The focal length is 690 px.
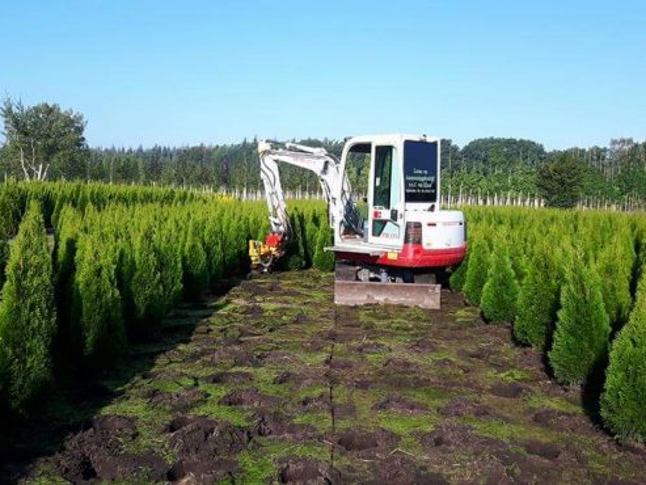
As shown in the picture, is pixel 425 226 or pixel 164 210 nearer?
pixel 425 226

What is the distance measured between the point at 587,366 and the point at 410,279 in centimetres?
556

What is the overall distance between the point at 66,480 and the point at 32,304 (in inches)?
69.6

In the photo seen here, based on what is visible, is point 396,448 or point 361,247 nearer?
point 396,448

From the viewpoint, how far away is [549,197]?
49.4 m

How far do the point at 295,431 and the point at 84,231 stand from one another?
16.2 ft

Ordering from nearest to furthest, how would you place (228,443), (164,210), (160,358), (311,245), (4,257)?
(228,443) < (4,257) < (160,358) < (164,210) < (311,245)

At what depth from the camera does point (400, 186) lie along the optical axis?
474 inches

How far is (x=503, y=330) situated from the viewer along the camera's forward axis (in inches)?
408

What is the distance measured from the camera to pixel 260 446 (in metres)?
5.39

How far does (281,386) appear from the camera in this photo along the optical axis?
703cm

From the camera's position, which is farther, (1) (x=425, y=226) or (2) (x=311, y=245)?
(2) (x=311, y=245)

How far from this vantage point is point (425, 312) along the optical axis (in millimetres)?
11575

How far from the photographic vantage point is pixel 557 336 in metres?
7.49

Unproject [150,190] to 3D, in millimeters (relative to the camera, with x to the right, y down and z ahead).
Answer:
(-7699, -2303, 30659)

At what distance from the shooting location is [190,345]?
8.77 meters

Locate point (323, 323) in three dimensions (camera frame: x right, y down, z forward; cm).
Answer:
(0, 121, 1046)

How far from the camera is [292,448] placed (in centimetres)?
535

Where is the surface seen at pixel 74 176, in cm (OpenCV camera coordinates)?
(-2219, -590, 6122)

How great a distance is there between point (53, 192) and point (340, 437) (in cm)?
2023

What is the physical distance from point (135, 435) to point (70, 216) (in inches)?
172

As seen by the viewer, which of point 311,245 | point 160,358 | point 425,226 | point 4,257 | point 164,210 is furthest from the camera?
point 311,245

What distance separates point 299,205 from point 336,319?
10.6m
